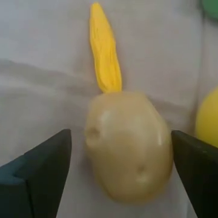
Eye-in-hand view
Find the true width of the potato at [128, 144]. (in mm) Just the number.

41

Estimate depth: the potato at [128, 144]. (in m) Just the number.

0.088

